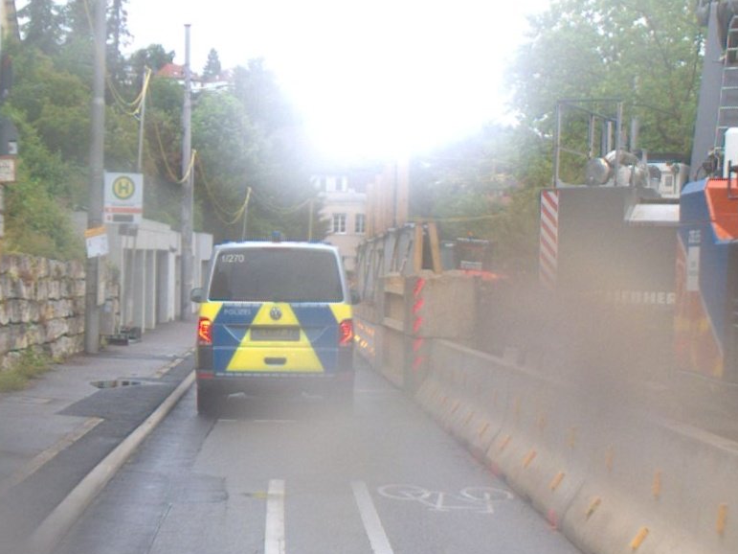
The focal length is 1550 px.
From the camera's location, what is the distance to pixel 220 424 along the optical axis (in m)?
16.0

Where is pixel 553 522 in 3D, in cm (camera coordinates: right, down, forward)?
(116, 148, 992)

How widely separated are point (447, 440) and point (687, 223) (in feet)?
17.3

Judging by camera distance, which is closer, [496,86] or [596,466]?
[596,466]

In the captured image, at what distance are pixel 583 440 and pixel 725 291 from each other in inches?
70.4

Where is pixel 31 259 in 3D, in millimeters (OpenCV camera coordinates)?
(-5345, -262, 24161)

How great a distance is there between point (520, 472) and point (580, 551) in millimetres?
2995

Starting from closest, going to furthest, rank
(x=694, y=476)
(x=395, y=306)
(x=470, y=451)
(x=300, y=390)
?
(x=694, y=476)
(x=470, y=451)
(x=300, y=390)
(x=395, y=306)

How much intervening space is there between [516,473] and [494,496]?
1035mm

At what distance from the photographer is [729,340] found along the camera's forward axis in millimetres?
8928

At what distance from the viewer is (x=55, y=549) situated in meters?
8.37

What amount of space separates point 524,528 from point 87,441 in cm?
501

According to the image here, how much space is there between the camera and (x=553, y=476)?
10.8 metres

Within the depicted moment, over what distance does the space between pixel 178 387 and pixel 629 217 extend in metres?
6.10

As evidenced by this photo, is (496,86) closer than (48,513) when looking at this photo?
No

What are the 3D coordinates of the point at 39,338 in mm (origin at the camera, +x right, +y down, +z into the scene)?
(-5096, 915, 23648)

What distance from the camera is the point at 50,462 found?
38.4 ft

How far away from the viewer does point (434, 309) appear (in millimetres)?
20530

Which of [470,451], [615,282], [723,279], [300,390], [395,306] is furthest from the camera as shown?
[395,306]

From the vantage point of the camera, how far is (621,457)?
9.17 metres

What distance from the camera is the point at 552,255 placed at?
19.9 m

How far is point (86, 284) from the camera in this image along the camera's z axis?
3093cm

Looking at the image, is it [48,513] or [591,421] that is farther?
[591,421]
